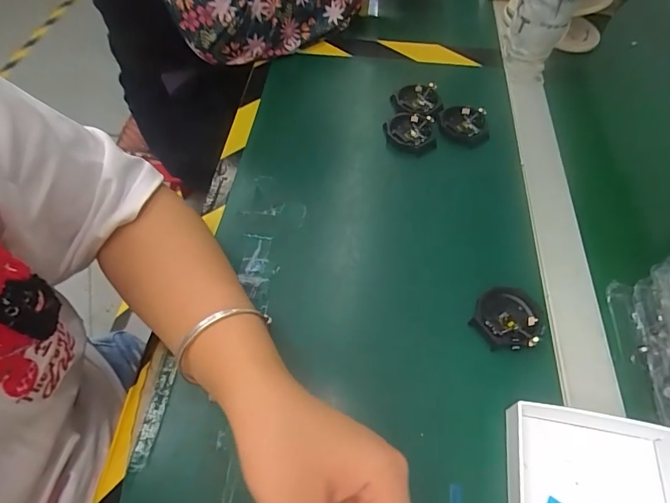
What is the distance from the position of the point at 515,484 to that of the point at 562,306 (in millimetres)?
545

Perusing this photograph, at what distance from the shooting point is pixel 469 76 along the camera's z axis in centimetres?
51.0

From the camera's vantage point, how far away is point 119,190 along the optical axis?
28.8cm

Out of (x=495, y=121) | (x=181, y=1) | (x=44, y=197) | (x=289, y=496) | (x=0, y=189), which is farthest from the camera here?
(x=495, y=121)

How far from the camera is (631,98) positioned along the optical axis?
3.405ft

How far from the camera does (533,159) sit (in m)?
0.58

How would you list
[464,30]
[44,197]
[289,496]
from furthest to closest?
1. [464,30]
2. [44,197]
3. [289,496]

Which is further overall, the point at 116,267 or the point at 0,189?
the point at 116,267

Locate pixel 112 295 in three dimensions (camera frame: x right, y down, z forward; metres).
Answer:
(-0.296, 0.059, 0.552)

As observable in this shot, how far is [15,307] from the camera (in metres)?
0.22

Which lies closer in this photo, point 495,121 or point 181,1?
point 181,1

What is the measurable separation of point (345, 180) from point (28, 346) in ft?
0.90

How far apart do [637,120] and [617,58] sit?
22.3cm

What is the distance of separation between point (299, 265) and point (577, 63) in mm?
959

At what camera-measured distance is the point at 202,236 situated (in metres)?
0.30

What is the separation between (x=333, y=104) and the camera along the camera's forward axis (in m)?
0.49

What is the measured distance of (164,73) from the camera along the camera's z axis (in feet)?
2.03

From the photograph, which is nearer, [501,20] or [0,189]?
[0,189]

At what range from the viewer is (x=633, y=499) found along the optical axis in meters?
0.26

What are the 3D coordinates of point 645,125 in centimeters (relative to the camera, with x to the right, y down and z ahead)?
(81.3, -32.9, 108.5)

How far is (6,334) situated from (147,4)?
1.561 ft

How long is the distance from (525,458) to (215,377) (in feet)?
0.67

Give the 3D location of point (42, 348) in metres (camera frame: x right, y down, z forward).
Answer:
(-0.170, 0.057, 0.241)
